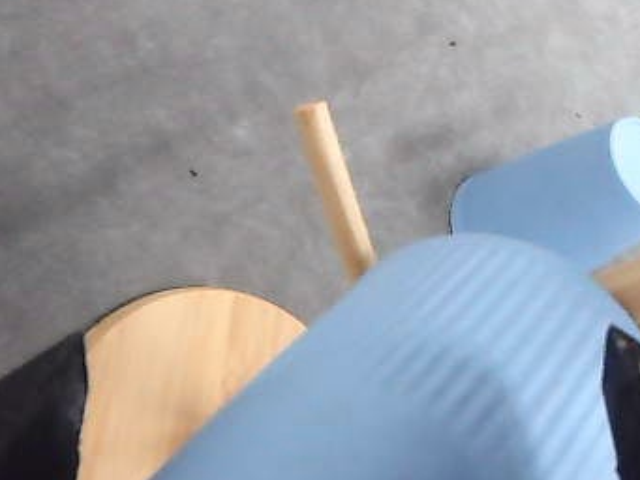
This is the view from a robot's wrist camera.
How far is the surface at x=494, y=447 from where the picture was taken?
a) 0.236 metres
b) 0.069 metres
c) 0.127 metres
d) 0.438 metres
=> c
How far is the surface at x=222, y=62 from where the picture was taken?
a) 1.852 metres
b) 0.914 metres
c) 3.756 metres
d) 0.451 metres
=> d
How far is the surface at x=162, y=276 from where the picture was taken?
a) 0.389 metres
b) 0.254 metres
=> a
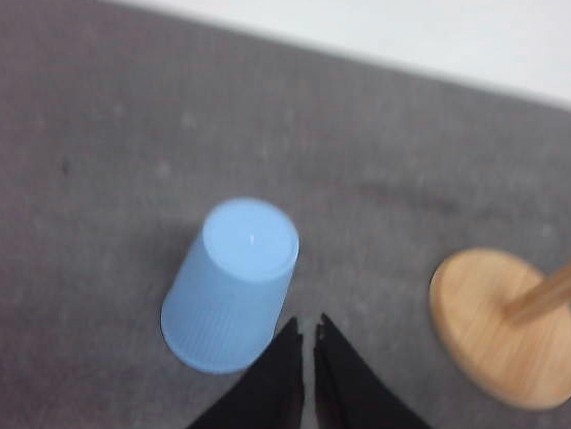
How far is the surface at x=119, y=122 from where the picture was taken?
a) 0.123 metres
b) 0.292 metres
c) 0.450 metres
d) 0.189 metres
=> c
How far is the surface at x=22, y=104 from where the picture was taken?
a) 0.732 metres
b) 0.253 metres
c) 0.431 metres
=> c
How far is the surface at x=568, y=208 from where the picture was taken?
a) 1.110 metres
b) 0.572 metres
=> b
